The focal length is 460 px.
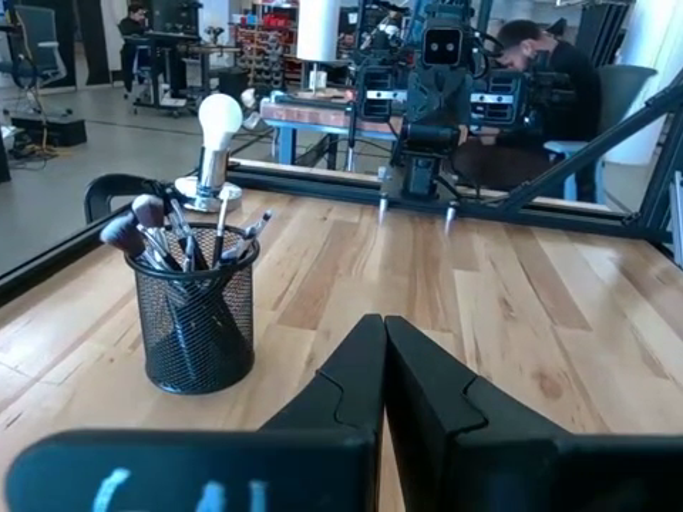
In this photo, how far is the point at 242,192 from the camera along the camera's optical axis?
2.467 ft

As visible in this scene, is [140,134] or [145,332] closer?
[145,332]

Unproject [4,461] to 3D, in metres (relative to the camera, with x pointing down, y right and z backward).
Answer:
(0.118, -0.193, -0.263)

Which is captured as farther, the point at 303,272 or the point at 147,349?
the point at 303,272

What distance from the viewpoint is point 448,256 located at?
58.4cm

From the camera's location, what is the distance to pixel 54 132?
380.3 centimetres

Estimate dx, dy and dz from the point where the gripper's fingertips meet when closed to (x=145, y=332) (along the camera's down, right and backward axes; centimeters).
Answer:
(3.2, -14.6, -20.9)

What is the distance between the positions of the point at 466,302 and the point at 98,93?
5.74m

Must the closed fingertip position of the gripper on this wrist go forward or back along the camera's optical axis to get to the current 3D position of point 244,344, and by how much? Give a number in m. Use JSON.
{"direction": "forward", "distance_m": 0.232}

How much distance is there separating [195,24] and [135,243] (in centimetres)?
521.0

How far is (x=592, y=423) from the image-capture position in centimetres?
33.1

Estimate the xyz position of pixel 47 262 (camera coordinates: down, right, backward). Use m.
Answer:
(0.006, -0.292, -0.459)

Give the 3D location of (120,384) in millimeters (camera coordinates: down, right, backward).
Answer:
(92, -157, -327)

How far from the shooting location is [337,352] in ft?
0.28

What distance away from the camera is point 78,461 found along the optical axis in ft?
0.11

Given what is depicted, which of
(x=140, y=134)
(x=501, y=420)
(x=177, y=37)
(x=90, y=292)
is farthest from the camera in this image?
(x=177, y=37)

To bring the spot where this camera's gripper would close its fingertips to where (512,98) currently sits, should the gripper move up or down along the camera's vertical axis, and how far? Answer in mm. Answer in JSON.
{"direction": "up", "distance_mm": 201}

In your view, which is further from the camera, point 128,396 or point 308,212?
point 308,212

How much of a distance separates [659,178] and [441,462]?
769 mm

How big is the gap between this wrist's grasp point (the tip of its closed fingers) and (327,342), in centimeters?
29.4

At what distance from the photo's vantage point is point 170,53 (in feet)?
15.90

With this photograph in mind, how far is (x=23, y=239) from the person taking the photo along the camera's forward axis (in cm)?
244.3

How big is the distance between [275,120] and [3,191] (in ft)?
7.62

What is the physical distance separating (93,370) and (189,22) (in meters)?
5.22

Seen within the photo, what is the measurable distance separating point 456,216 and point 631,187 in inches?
13.01

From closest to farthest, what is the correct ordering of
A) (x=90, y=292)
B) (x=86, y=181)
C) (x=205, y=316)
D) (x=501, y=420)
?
(x=501, y=420) < (x=205, y=316) < (x=90, y=292) < (x=86, y=181)

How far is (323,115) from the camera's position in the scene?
5.707 feet
